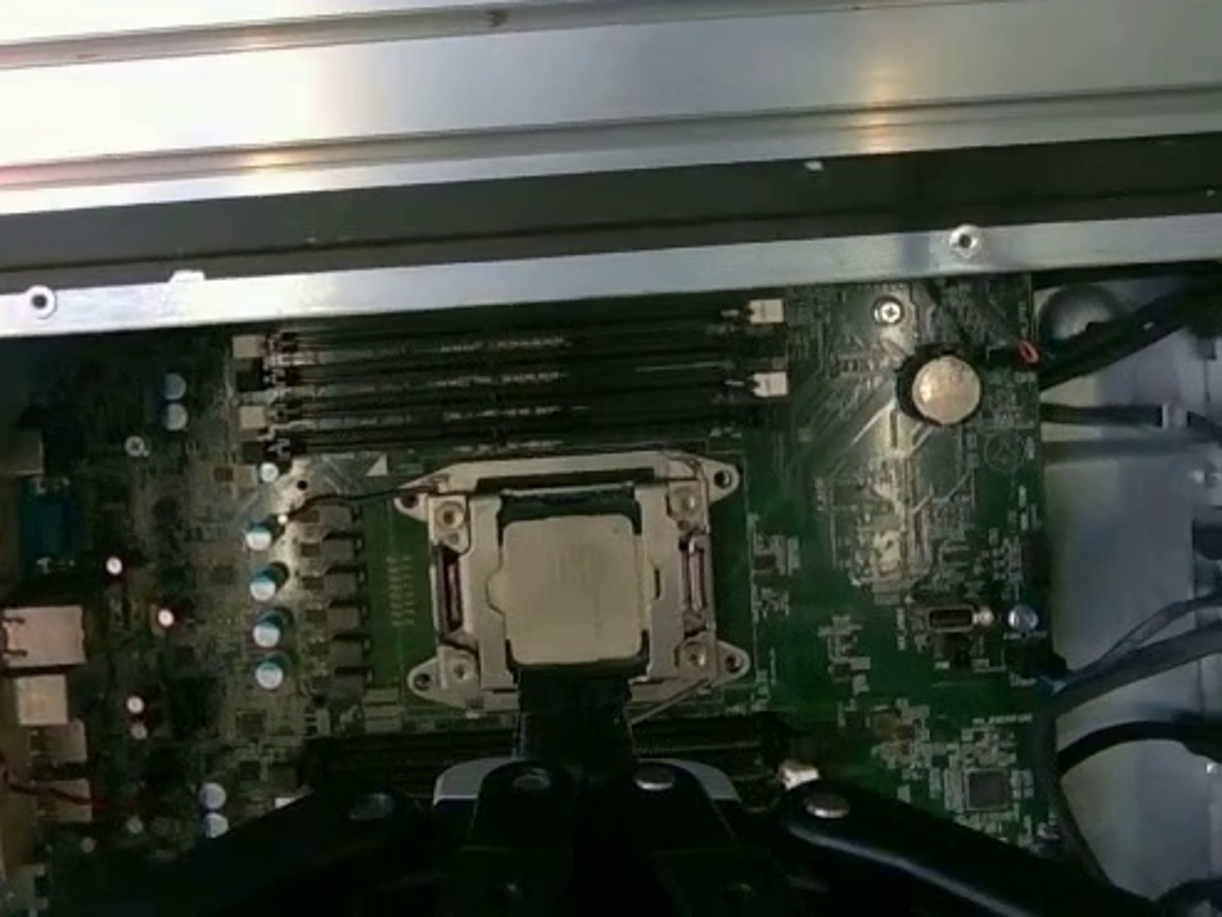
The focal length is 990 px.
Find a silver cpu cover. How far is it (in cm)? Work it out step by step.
Position in the image: (571, 563)
Endpoints: (435, 590), (710, 572)
Apparent size = sqrt((710 - 435)^2 + (590 - 572)^2) = 276 px
Physical size ≈ 8.2 cm
Distance = focal length * physical size / apparent size = 990 * 8.2 / 276 = 29.4 cm
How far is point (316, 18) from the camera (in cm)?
32.0
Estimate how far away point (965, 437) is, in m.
0.293
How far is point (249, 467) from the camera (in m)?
0.296
